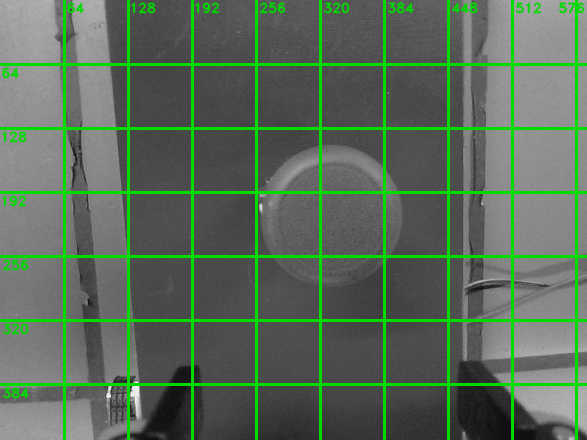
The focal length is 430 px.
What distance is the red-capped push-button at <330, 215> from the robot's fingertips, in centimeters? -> around 6.2 centimeters
